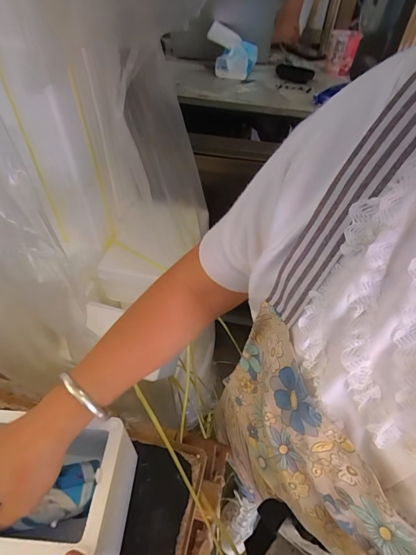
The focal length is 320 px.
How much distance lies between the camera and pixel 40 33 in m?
0.423

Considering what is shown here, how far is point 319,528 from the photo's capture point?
0.918ft

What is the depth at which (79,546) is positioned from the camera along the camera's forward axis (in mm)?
290

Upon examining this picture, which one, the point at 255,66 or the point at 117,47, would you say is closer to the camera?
the point at 117,47

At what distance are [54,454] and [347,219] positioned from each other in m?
0.324

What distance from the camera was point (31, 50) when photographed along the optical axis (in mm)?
469

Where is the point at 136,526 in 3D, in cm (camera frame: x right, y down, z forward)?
(-9.1, 31.7, 40.9)

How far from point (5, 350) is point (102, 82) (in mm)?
538

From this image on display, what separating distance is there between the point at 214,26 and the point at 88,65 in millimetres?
529

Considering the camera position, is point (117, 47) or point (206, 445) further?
point (206, 445)

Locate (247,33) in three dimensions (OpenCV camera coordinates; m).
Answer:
(0.120, -0.733, 0.966)

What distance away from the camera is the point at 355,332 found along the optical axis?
195 millimetres

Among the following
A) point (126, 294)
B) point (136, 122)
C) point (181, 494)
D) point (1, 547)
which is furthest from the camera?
point (126, 294)

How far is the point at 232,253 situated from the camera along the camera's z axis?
28.7 cm

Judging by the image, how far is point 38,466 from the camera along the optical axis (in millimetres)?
298

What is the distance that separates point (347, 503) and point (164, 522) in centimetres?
29.3

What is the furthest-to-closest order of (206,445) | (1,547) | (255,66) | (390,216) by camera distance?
(255,66), (206,445), (1,547), (390,216)

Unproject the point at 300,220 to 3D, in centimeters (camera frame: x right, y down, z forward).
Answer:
(6.3, -3.9, 22.0)

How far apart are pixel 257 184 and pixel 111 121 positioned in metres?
0.574

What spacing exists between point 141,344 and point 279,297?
0.542 ft

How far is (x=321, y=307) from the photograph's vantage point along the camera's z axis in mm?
212

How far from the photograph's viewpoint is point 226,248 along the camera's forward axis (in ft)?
0.965
